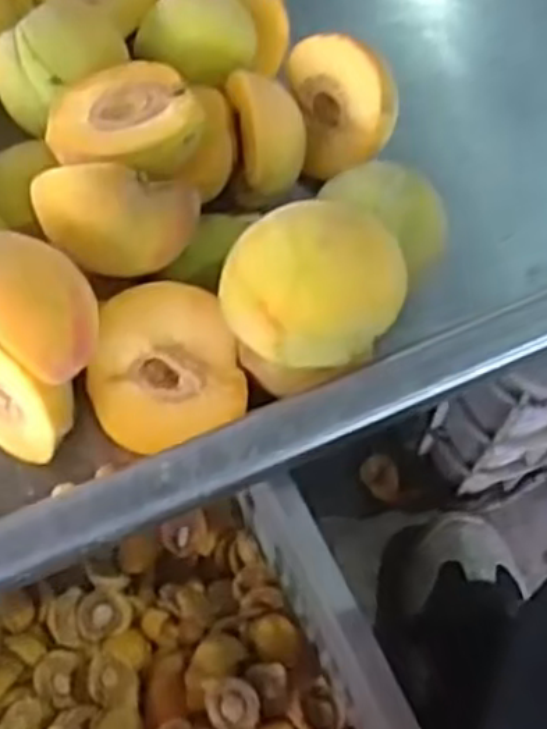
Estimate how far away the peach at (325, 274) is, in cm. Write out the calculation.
Endpoints: (219, 283), (408, 283)
Actual span ≈ 6.7 cm
Span in the image = 408 − 219 = 189 px
Focal length ≈ 990 px
Depth = focal length × actual span ÷ span in the image = 990 × 6.7 ÷ 189 = 35.1 cm
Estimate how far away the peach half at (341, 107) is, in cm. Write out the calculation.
Endpoints: (324, 33), (324, 181)
Actual span ≈ 6.4 cm
Span in the image = 181 − 33 = 148 px
Depth = focal length × actual span ÷ span in the image = 990 × 6.4 ÷ 148 = 42.8 cm
